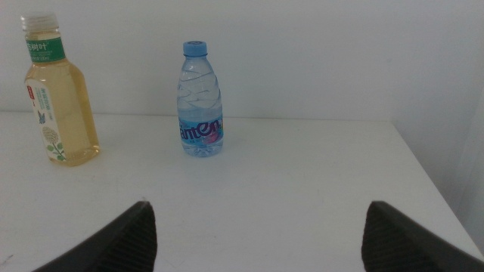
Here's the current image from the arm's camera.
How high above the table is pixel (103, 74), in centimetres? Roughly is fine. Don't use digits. Eight centimetres.
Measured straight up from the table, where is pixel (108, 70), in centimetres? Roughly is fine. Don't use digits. Nine centimetres.
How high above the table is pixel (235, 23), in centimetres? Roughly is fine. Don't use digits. Seventeen centimetres.
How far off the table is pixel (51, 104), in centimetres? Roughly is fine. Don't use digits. Ten centimetres.
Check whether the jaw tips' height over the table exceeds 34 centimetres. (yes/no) No.
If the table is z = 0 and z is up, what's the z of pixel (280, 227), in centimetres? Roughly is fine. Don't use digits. Zero centimetres.
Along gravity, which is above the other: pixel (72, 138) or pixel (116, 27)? Pixel (116, 27).
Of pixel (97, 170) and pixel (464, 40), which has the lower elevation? Pixel (97, 170).
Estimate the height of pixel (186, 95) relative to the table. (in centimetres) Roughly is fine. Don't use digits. Ten centimetres.
